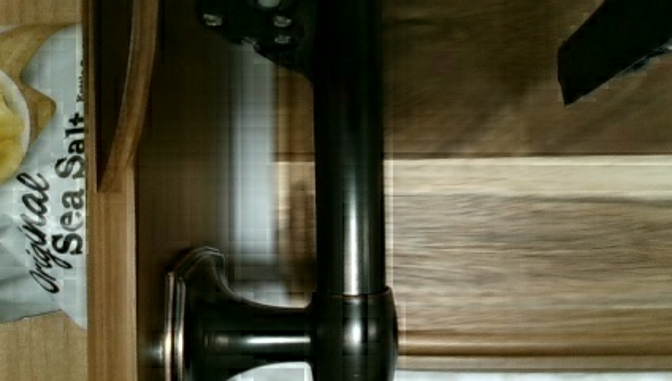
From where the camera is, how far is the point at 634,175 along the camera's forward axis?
0.21 m

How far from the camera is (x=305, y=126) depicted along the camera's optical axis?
0.21m

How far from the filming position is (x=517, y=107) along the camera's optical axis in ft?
0.68

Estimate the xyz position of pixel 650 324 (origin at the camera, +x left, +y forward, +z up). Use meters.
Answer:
(-0.130, 0.207, -0.059)

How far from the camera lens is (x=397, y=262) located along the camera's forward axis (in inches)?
8.28

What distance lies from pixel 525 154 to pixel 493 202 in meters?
0.02

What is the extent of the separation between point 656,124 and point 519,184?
0.06 meters

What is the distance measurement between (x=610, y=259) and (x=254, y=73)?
0.17 metres

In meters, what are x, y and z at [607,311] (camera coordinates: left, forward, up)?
(-0.112, 0.208, -0.053)

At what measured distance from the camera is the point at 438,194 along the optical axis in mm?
209

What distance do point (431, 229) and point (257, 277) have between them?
0.08m

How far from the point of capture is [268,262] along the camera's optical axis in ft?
0.69

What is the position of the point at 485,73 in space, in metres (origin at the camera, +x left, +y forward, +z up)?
(-0.061, 0.208, 0.047)

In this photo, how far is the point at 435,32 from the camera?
0.21 meters

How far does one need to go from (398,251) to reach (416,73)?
0.08m

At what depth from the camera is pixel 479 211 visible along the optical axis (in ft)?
0.69

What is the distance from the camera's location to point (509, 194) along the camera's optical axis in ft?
0.68

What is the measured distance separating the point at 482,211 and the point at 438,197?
0.02 m
